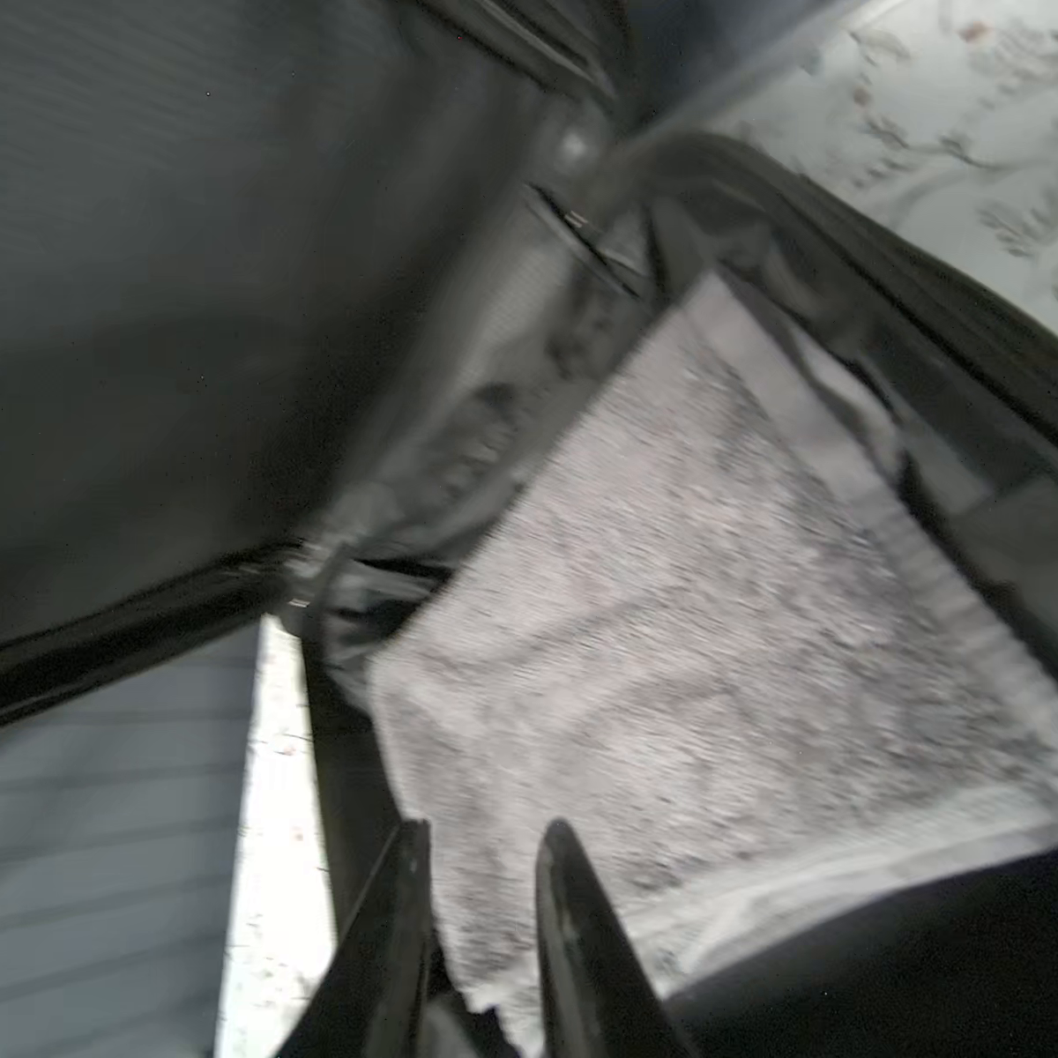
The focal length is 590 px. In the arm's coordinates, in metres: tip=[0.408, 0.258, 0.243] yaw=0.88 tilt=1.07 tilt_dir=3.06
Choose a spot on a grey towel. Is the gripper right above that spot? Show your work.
Grey towel: at (711, 666)
Going straight down, the gripper lands at: (825, 790)
Error right in the picture ≈ -0.036 m
Error up in the picture ≈ 0.042 m
Picture right, in the arm's axes = (cos(yaw), sin(yaw)) = (cos(0.88), sin(0.88)) = (0.637, 0.771)
Picture up, in the arm's axes = (-sin(yaw), cos(yaw)) = (-0.771, 0.637)
Move = error right · picture right + error up · picture up = -0.036 · (0.637, 0.771) + 0.042 · (-0.771, 0.637) = (-0.055, -0.001) m
New position = tip + move = (0.408, 0.258) + (-0.055, -0.001) = (0.353, 0.257) m
Distance to move = √((-0.055)² + (-0.001)²) = 0.055 m
Lined up (within 0.02 m)? 0.055 ≥ 0.02, so no
